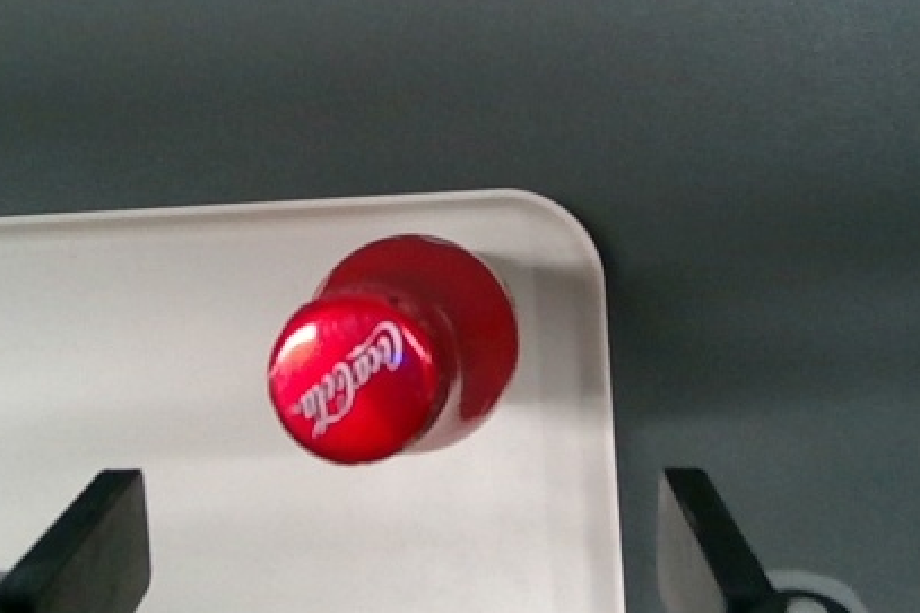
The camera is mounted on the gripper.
In the gripper frame, what's the up/down move from the current aim to the coke bottle at x=389, y=351? Roughly is fine. Say it as you would aloud.
Answer:
Up: one inch.
Tell me the distance between the camera and the coke bottle at x=389, y=351. Roughly is fine. Say it as you would aloud.
Answer:
Five inches.
